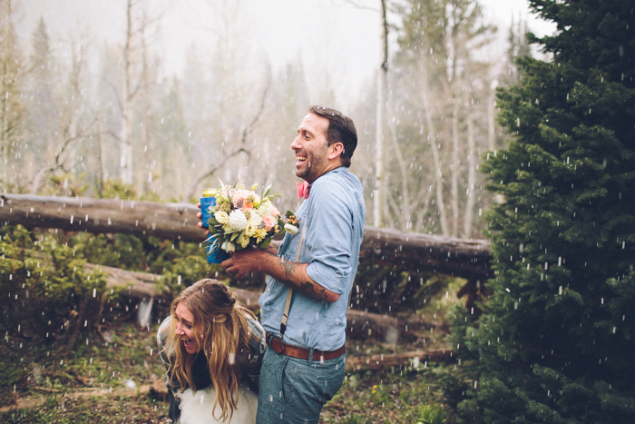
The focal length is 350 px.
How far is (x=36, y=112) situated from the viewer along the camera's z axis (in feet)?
95.9

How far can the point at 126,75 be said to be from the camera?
15523 millimetres

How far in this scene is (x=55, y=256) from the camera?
4.98 m

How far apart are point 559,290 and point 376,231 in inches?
103

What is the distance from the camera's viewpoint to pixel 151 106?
1046 inches

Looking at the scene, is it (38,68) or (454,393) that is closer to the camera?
(454,393)

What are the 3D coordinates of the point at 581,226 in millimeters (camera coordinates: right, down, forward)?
(2188, 120, 2934)

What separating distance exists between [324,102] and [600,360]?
22540mm

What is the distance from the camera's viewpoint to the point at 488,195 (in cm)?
2402

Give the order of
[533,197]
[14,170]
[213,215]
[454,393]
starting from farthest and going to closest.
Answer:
[14,170]
[454,393]
[533,197]
[213,215]

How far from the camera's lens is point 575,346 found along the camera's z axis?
315 centimetres

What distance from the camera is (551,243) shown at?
316cm

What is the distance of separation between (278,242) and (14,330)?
158 inches

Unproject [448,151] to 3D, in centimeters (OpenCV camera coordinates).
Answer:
(858, -398, 2320)

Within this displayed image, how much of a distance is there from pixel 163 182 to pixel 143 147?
7396mm

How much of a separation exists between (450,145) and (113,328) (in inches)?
865

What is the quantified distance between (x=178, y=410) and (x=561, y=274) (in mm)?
3285

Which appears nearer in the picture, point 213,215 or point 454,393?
point 213,215

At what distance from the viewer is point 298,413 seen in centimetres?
189

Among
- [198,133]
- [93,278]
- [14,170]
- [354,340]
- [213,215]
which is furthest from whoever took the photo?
[198,133]

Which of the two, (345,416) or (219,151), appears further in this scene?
(219,151)

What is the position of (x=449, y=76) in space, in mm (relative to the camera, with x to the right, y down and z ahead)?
(7921, -8112, 21281)

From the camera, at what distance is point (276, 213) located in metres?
2.20
